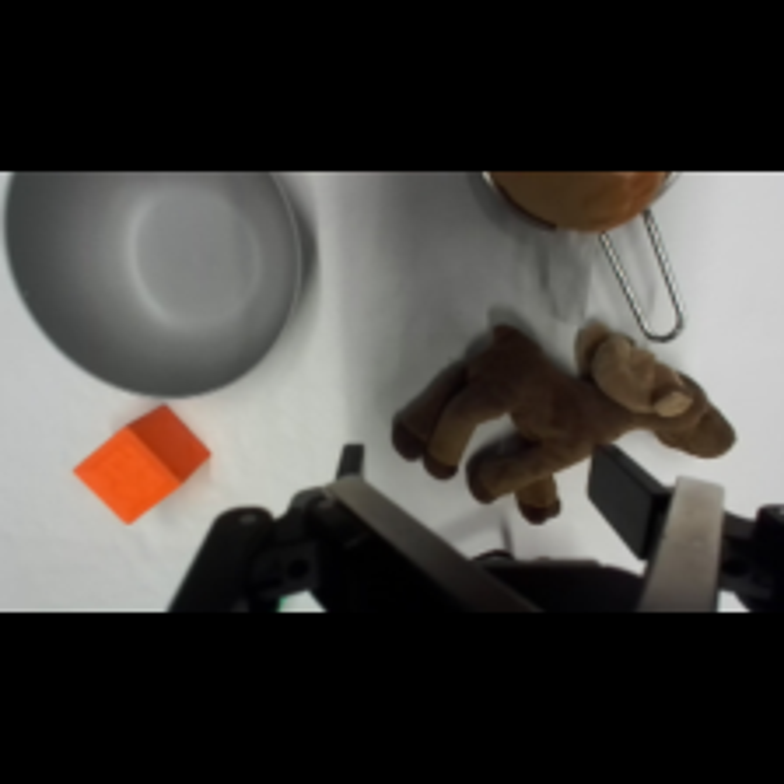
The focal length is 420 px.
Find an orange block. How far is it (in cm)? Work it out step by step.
Position in the image: (152, 456)
Edge pixels: (119, 433), (170, 495)
Apparent size = √((170 - 119)² + (495 - 433)²) = 80 px
Physical size ≈ 5.4 cm
Distance from the camera = focal length · physical size / apparent size = 420 · 5.4 / 80 = 28.4 cm
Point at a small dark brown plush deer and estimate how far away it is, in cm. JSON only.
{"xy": [558, 418], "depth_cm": 28.4}
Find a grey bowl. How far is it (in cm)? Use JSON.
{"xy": [155, 285], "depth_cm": 30.6}
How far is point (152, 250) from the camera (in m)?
0.301
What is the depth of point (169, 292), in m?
0.308
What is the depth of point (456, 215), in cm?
29.6
